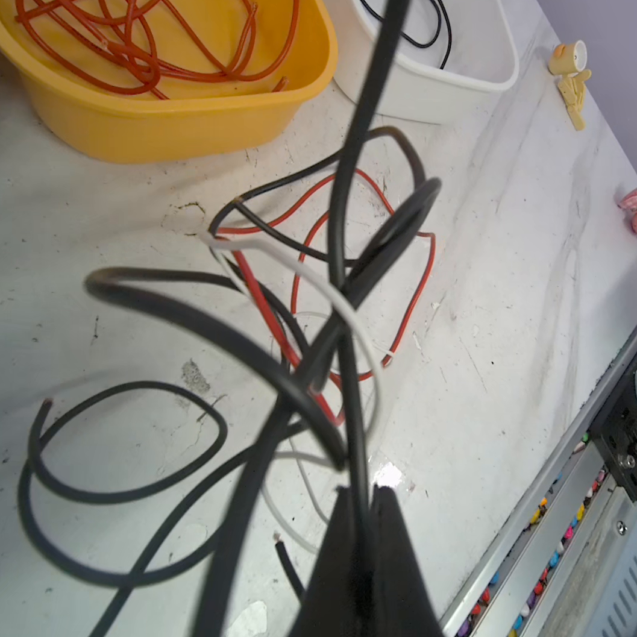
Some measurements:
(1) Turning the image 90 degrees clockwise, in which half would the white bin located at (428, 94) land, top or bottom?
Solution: Bottom
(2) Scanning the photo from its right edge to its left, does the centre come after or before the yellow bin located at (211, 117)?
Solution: Before
